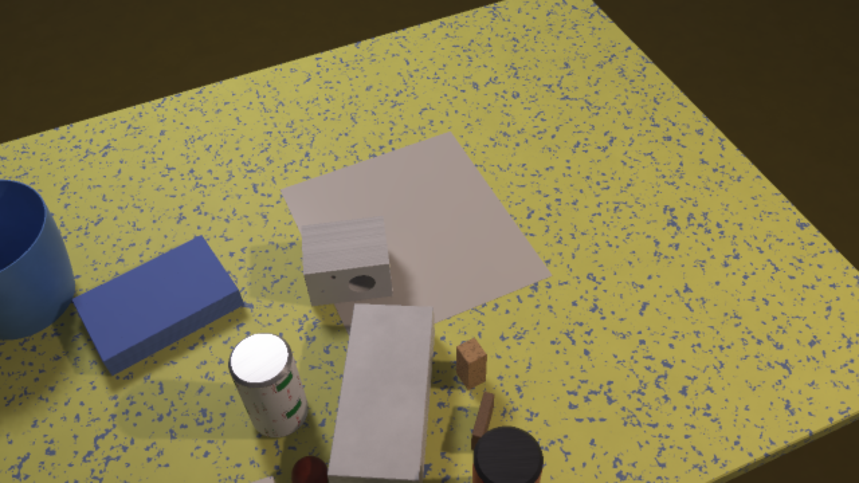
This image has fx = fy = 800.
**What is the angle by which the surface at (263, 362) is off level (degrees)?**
0

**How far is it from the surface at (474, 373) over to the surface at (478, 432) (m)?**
0.075

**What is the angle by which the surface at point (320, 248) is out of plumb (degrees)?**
90

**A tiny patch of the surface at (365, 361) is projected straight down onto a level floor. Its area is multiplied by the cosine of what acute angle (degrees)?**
0

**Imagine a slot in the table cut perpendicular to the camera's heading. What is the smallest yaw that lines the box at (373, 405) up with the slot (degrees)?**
86

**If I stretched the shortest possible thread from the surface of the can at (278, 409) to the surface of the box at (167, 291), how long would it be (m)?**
0.127

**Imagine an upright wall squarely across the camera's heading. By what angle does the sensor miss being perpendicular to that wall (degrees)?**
39

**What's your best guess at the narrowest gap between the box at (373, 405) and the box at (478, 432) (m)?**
0.050

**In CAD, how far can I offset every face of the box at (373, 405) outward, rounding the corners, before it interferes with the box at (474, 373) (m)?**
0.029

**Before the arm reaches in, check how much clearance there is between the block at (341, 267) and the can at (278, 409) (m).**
0.115

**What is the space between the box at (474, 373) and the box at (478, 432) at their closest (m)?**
0.027

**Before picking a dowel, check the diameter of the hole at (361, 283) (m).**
0.034

